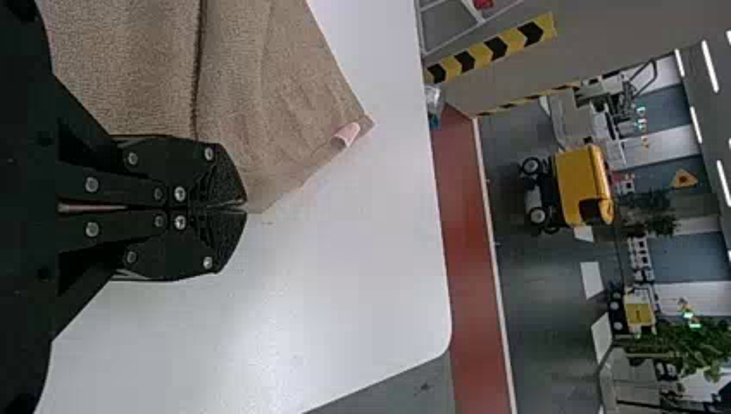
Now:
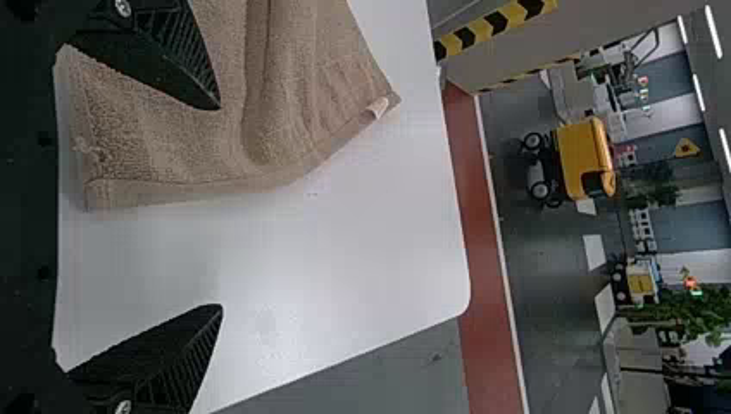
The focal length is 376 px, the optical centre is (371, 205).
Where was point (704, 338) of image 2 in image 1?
[702, 373]
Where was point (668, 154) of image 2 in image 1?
[666, 184]
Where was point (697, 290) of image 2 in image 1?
[695, 323]
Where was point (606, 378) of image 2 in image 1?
[602, 411]
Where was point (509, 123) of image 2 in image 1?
[508, 147]
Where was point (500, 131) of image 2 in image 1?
[499, 156]
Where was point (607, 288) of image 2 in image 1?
[604, 318]
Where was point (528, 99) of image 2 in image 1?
[527, 124]
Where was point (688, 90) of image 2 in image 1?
[686, 122]
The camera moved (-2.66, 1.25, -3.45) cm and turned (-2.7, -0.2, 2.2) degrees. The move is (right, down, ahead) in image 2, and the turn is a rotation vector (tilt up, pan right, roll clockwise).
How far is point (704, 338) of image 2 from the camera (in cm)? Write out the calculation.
In image 1: (702, 373)
Lens distortion: small
Corrected for the turn = (702, 373) rotated by (2.7, 0.2, -2.2) degrees = (704, 340)
Shift in y = 340 - 338 = 2 px, too small to triangulate
Depth by eye: about 668.5 cm
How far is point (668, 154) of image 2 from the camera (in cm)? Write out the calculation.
In image 1: (666, 184)
Lens distortion: small
Corrected for the turn = (666, 184) rotated by (2.7, 0.2, -2.2) degrees = (668, 155)
Shift in y = 155 - 154 = 1 px, too small to triangulate
Depth by eye: about 1140.6 cm
